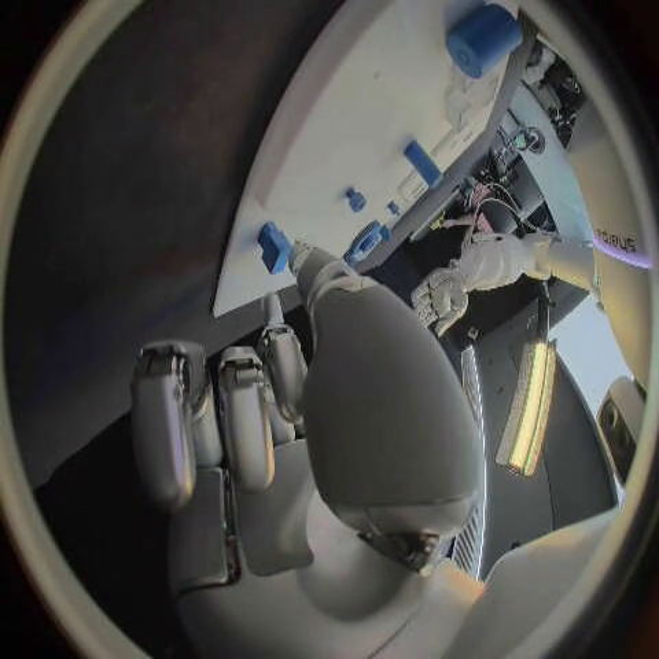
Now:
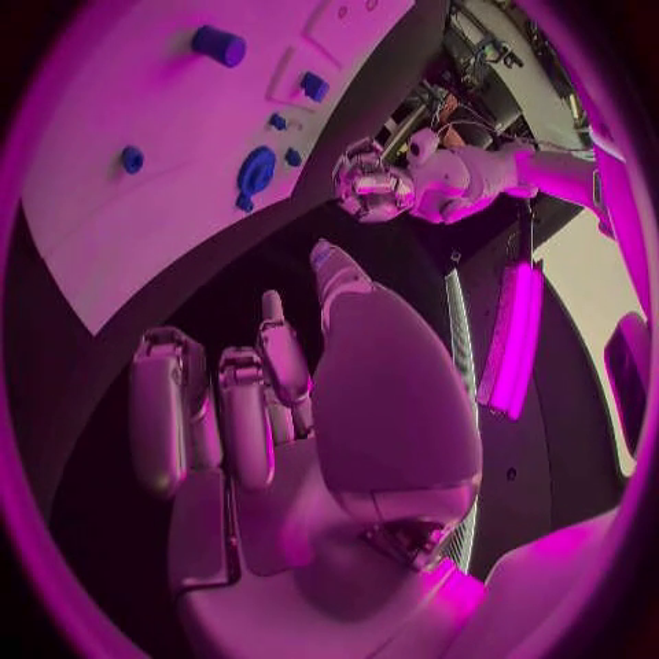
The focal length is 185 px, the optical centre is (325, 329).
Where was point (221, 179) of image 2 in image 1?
[349, 235]
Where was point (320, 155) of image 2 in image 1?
[392, 232]
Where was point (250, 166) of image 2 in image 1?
[367, 234]
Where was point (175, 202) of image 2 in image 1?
[324, 240]
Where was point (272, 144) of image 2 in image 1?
[382, 221]
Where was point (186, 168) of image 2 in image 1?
[345, 219]
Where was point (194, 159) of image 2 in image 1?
[351, 216]
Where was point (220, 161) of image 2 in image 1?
[357, 223]
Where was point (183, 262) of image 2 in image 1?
[291, 289]
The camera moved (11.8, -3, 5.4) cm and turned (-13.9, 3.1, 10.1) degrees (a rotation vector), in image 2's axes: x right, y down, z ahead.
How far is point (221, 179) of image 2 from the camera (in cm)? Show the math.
Match in image 1: (349, 235)
Lens distortion: too large to triangulate
Depth ≈ 16.7 cm
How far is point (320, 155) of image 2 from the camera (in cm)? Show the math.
Match in image 1: (392, 232)
Lens distortion: too large to triangulate
Depth ≈ 33.6 cm
